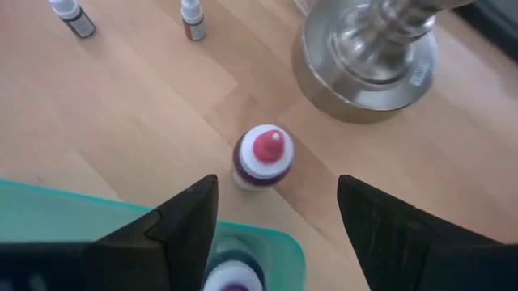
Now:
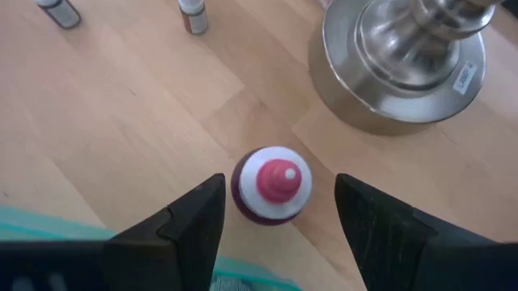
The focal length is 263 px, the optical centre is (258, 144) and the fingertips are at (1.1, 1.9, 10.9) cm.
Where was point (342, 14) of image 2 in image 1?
[319, 22]
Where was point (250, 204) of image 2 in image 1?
[249, 167]
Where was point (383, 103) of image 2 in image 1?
[355, 95]
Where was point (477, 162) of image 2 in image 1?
[435, 144]
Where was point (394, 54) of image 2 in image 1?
[361, 56]
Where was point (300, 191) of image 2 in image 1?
[286, 157]
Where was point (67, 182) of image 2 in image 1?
[91, 169]
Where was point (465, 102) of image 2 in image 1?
[421, 92]
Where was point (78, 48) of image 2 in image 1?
[94, 54]
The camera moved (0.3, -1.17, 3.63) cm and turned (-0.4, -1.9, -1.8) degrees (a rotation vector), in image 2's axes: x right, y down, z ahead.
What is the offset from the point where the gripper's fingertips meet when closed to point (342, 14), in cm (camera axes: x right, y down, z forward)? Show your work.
Same point in image 1: (319, 22)
Lens distortion: small
With the camera's turn undone = (319, 22) rotated by (0.4, 1.9, 1.8) degrees = (332, 21)
Parallax in x = 332 − 342 = -10 px
Pixels from centre = 332 − 258 = 74 px
Depth = (focal length × move right − pixels from centre × move ahead) / parallax = (263 × 0.3 − 74 × 3.63) / (-10) = (78.9 − 268.62) / (-10) = -189.72 / (-10) = 19.0 cm
Right of the camera ≈ 6.2 cm
Down from the camera ≈ -9.5 cm
Offset = (right, down, depth) − fingertips = (6.2, -9.5, 19.0) − (1.1, 1.9, 10.9) = (5.1, -11.4, 8.1) cm
Would the fingertips close on that exact spot? no
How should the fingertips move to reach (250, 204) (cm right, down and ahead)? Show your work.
Same point in image 1: (249, 167)
Lens distortion: small
With the camera's turn undone = (249, 167) rotated by (0.4, 1.9, 1.8) degrees = (257, 165)
Parallax in y = 165 − 204 = -39 px
Pixels from centre = 165 − 144 = 21 px
Depth = (focal length × move down − pixels from centre × move ahead) / parallax = (263 × (-1.17) − 21 × 3.63) / (-39) = (-307.71 − 76.23) / (-39) = -383.94 / (-39) = 9.8 cm
Right of the camera = (x − centre x) × depth / focal length = (250 − 258) × 9.8 / 263 = -0.3 cm
Down from the camera = (y − centre y) × depth / focal length = (204 − 144) × 9.8 / 263 = 2.2 cm
Offset = (right, down, depth) − fingertips = (-0.3, 2.2, 9.8) − (1.1, 1.9, 10.9) = (-1.4, 0.3, -1.1) cm
Would the fingertips close on that exact spot? yes
